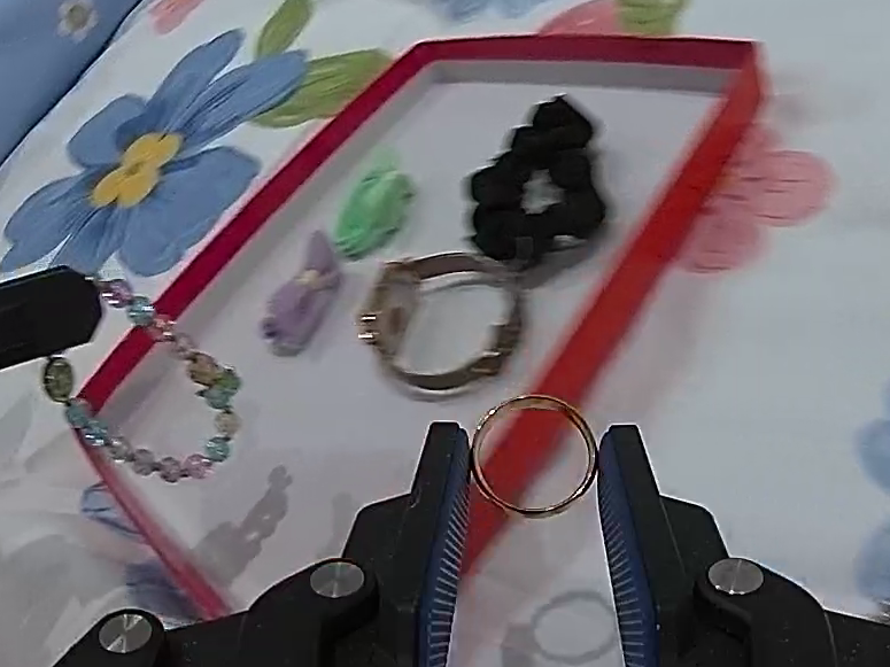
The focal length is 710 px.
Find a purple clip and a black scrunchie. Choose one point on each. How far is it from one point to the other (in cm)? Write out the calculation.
Purple clip: at (304, 304), depth ≈ 28.7 cm
Black scrunchie: at (539, 180), depth ≈ 28.8 cm
Gap in the image plane ≈ 11.1 cm
Depth gap = 28.8 - 28.7 = 0.1 cm
Total distance = sqrt(gap in the image plane^2 + depth gap^2) = sqrt(11.1^2 + 0.1^2) = 11.1 cm
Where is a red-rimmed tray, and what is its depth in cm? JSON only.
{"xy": [629, 265], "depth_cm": 22.4}
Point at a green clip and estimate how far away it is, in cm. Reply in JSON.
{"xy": [374, 200], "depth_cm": 32.5}
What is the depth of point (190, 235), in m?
0.38
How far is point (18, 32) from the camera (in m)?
0.55
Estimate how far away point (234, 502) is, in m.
0.24
